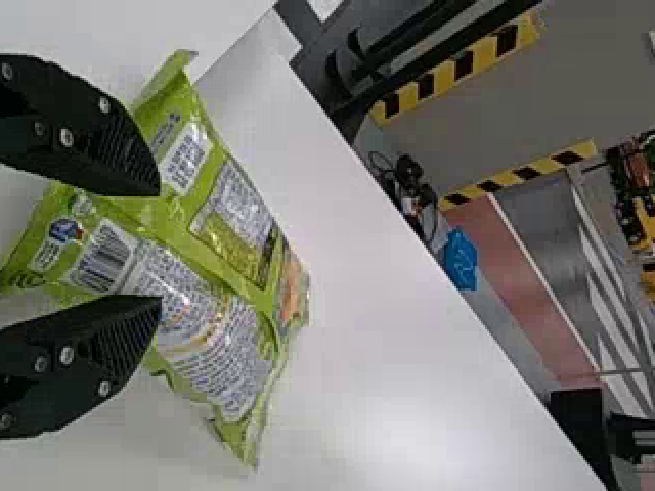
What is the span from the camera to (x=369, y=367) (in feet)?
1.38

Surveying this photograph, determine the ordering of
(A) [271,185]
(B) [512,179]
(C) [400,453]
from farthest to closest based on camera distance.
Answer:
(B) [512,179] → (C) [400,453] → (A) [271,185]

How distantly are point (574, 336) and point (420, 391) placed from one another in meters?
4.28

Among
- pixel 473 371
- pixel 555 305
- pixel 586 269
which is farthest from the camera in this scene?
pixel 586 269

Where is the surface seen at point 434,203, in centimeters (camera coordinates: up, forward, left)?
(22.0, 236.1, -55.8)

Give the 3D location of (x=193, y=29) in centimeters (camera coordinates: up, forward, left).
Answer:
(17.0, 34.1, 10.5)

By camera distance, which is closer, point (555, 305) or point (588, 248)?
point (555, 305)

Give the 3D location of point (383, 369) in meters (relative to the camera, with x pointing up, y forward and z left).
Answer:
(-0.121, 0.439, -0.054)

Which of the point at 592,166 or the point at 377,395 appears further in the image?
the point at 592,166

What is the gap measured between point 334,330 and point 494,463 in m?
0.34

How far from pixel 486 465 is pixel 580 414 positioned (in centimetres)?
264.3

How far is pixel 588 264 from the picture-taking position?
5764mm

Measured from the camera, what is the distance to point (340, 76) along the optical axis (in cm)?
208.7

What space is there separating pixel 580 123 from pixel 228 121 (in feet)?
6.79

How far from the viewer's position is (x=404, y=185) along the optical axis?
2.22 m

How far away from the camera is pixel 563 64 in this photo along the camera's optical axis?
6.137 feet

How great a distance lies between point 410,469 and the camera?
43.1 cm

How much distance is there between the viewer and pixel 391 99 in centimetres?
220.2

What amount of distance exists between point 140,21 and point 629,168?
9865 mm

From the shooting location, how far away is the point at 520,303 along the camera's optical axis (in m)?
3.22

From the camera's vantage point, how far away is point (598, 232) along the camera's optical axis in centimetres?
718.3

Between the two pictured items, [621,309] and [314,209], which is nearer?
[314,209]

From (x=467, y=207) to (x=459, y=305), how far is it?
2.47m
